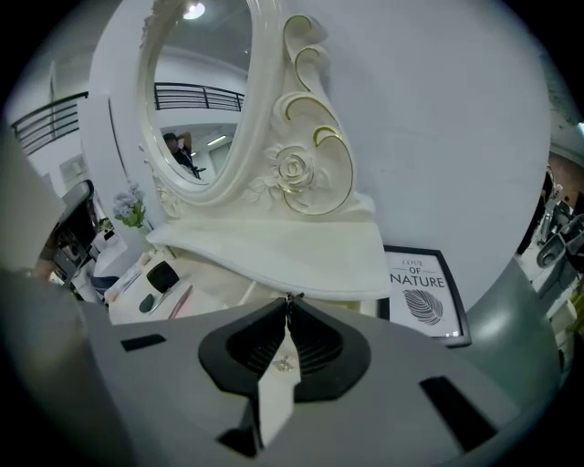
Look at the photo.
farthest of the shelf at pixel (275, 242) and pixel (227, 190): pixel (227, 190)
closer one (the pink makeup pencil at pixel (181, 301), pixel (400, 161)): pixel (400, 161)
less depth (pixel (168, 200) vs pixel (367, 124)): pixel (367, 124)
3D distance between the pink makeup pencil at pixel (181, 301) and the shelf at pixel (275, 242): 26.1 cm
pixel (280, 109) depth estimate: 15.2 cm
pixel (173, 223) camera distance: 41.7 cm
